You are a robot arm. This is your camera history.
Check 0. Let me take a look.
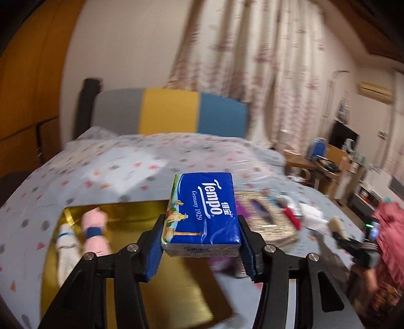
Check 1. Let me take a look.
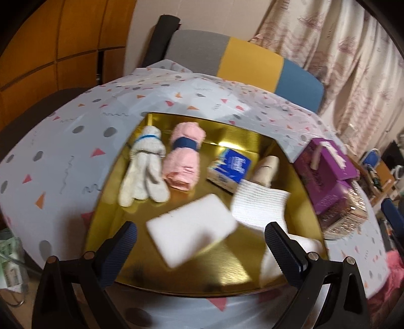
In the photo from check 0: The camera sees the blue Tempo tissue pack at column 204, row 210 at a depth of 101 millimetres.
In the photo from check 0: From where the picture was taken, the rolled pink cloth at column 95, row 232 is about 230 millimetres away.
